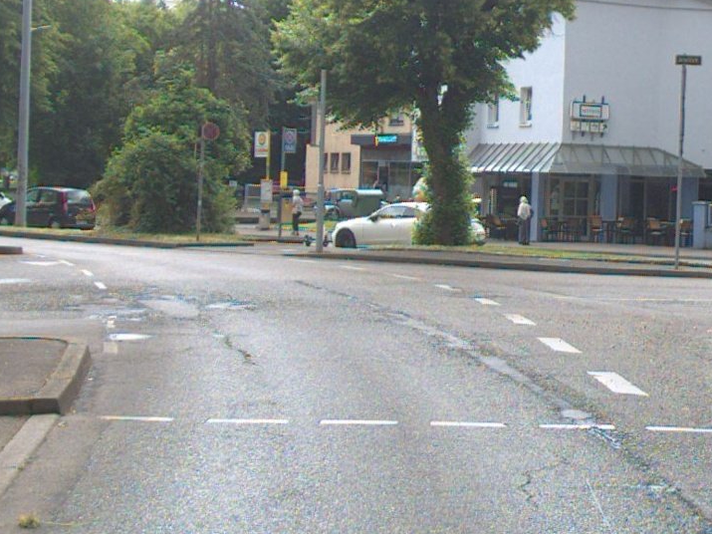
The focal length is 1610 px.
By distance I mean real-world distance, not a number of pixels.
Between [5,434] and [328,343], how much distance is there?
6077 mm

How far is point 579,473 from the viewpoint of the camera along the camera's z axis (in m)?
8.59

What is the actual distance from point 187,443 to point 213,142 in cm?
3613

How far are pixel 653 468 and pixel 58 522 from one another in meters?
3.22

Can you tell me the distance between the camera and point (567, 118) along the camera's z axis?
5588 cm

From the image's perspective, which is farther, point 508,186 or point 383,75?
point 508,186

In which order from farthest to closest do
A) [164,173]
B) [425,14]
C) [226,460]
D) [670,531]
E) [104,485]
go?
[164,173]
[425,14]
[226,460]
[104,485]
[670,531]

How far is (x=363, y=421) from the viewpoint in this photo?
10.4 metres

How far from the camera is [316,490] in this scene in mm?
8047

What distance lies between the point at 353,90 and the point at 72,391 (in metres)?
28.7

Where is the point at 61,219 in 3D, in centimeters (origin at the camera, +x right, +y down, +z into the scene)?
(-953, -149, 5400)

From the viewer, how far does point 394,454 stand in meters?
9.19

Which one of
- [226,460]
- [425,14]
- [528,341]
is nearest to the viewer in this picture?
[226,460]

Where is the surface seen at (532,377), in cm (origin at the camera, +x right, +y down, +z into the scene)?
(142, 85, 1293)

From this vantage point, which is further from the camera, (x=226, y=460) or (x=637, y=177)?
(x=637, y=177)

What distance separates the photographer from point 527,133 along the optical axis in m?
58.6

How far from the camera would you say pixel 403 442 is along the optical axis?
9.54m

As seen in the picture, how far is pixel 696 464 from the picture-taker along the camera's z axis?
896 cm

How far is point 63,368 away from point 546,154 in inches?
1791

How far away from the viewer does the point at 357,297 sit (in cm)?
2199

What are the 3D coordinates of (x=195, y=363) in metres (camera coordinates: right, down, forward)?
(-1.32, 0.76, 13.70)

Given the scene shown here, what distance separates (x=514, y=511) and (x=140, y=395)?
4.62m

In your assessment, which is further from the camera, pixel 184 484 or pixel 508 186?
pixel 508 186
